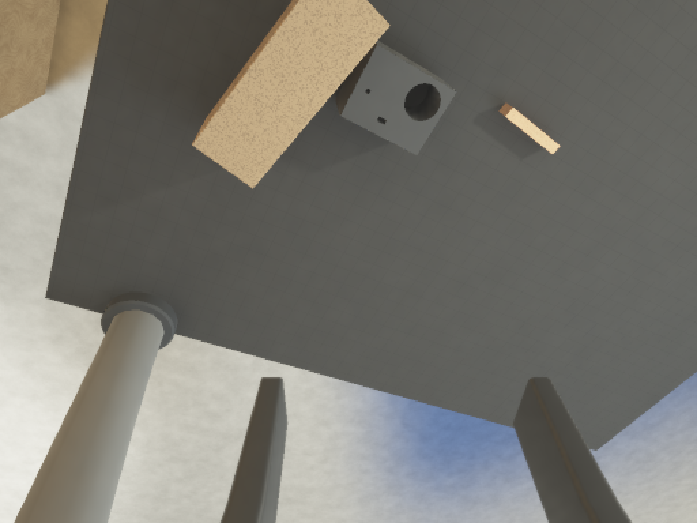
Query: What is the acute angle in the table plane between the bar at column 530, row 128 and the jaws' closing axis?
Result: ~34 degrees
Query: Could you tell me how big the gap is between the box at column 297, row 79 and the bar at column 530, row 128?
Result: ~17 cm
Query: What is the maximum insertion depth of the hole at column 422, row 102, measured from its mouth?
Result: ~5 cm
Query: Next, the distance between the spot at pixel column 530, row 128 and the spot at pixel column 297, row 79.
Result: ~26 cm
